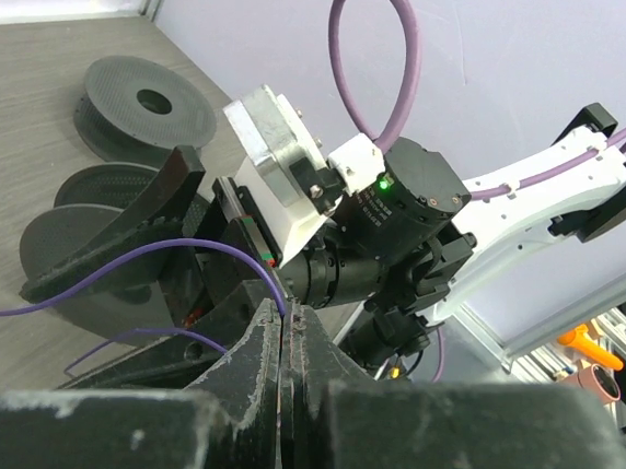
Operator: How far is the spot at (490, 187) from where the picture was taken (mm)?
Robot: 384 millimetres.
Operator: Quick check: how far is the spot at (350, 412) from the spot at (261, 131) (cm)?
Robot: 17.8 centimetres.
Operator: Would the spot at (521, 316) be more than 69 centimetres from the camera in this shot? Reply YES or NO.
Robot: YES.
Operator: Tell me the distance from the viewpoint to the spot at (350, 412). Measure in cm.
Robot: 3.3 centimetres.
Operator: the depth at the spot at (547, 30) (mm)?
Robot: 705 millimetres.
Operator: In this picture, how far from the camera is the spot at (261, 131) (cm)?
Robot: 20.0 centimetres.
